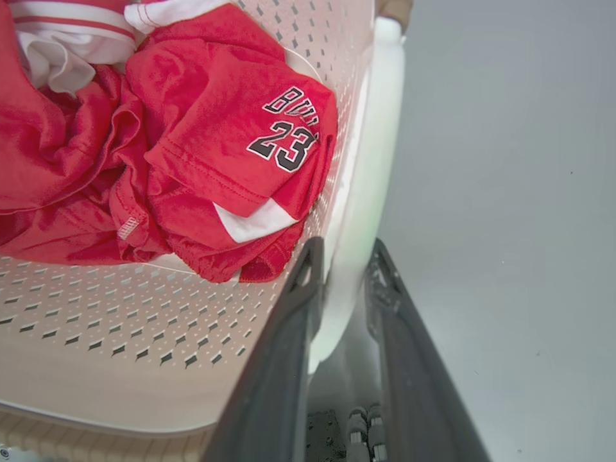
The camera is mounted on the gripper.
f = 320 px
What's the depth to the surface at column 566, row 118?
302 mm from the camera.
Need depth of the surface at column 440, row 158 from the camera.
The camera is 325 mm from the surface at column 440, row 158.
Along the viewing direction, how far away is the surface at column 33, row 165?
It's roughly 188 mm from the lens.
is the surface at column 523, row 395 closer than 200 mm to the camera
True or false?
false
